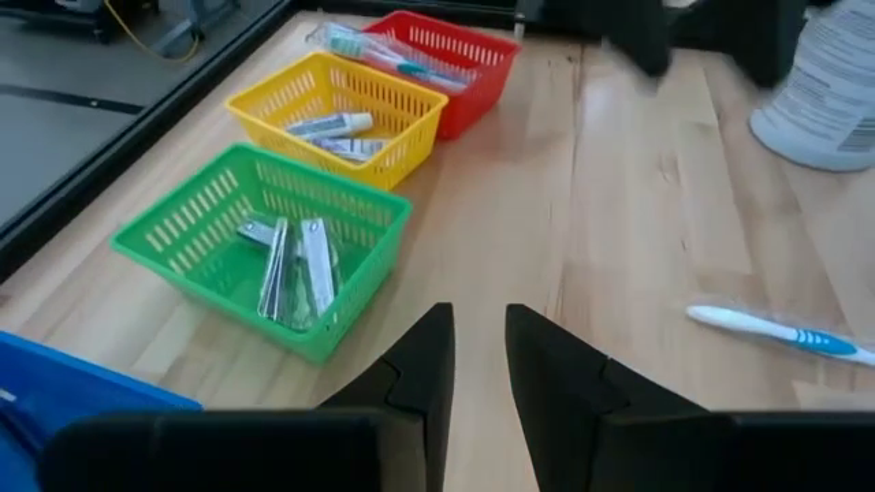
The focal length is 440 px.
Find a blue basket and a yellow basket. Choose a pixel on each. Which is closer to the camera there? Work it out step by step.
Blue basket: pixel (64, 390), depth ≈ 23.0 cm
Yellow basket: pixel (326, 86), depth ≈ 42.7 cm
Depths: 23.0 < 42.7
Closer: blue basket
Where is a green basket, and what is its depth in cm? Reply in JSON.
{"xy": [181, 238], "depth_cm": 30.0}
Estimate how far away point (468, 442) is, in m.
0.24
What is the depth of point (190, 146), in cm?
41.5
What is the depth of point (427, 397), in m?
0.06
